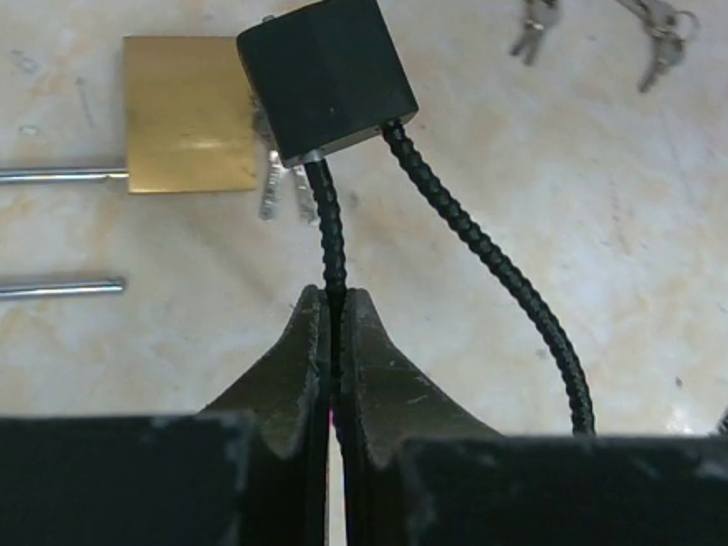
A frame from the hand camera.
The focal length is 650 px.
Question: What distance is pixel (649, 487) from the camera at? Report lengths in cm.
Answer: 3.3

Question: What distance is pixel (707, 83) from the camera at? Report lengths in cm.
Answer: 29.3

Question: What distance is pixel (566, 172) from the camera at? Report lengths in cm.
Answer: 27.6

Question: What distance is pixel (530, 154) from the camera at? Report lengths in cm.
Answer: 27.2

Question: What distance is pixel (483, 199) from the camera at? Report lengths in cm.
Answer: 26.6

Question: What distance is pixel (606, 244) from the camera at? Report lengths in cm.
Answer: 28.0

